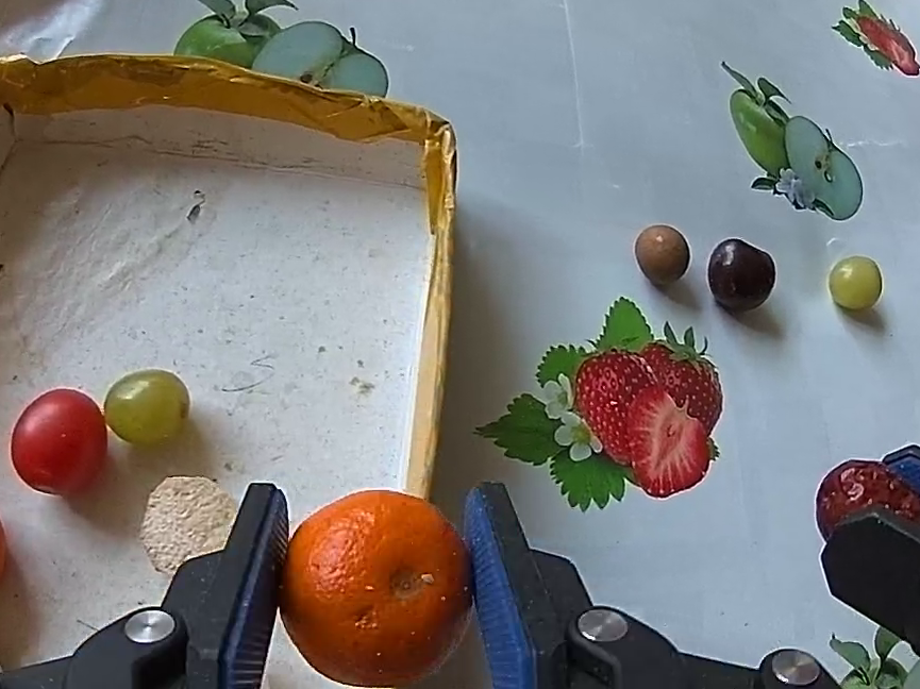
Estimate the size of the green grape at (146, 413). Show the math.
Actual size ≈ 2.2 cm
Edge pixels: (141, 370), (151, 444)
Size in pixels = √((151 − 141)² + (444 − 370)²) = 75 px
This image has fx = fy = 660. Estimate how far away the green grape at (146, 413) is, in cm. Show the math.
Depth = focal length × actual size / size in pixels = 660 × 2.2 / 75 = 19.4 cm
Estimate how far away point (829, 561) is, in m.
0.092
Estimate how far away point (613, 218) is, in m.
0.247
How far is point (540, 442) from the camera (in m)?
0.210
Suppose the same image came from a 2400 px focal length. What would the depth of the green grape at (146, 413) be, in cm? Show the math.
Depth = focal length × actual size / size in pixels = 2400 × 2.2 / 75 = 70.4 cm
